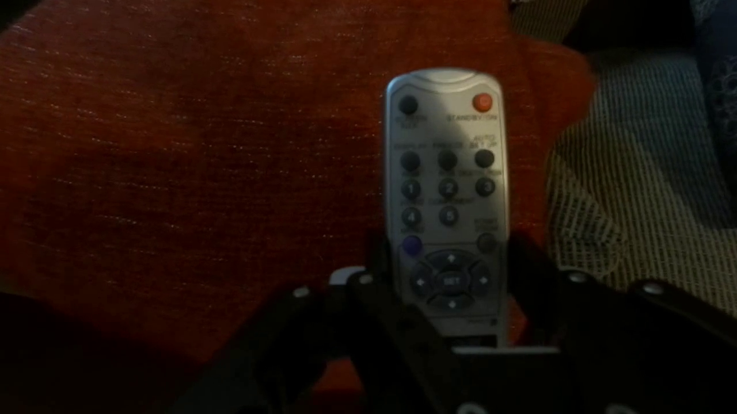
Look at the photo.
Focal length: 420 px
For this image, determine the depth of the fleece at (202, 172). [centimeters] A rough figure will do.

28 centimeters

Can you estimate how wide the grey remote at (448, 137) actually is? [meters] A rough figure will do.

0.05 meters

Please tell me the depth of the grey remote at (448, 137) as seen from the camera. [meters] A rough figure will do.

0.16 meters

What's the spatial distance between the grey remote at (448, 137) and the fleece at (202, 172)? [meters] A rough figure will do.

0.19 meters

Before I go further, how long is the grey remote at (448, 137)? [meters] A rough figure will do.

0.10 meters

